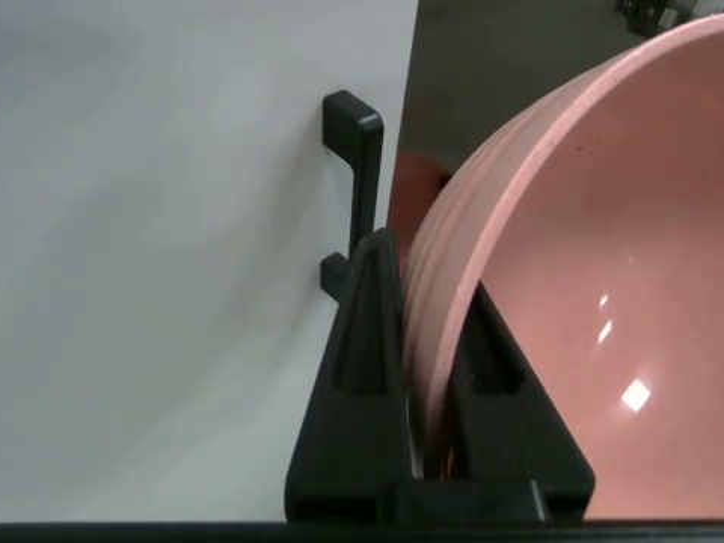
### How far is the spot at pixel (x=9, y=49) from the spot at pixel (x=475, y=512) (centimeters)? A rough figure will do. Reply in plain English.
From the spot at pixel (x=9, y=49) to the spot at pixel (x=475, y=512) it is 13 cm.

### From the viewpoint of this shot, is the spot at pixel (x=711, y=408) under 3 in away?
No

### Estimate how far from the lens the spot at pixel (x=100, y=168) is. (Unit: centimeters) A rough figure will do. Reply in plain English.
The estimated depth of the spot at pixel (x=100, y=168) from the camera is 14 cm.

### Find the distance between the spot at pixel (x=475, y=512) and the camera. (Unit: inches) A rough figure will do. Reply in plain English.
Measured from the camera, the spot at pixel (x=475, y=512) is 2 in away.

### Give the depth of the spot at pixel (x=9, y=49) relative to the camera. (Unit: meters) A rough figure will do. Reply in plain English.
Along the camera's viewing axis, the spot at pixel (x=9, y=49) is 0.11 m out.

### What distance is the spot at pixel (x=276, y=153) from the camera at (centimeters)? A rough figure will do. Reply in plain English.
The spot at pixel (x=276, y=153) appears at a camera distance of 18 cm.

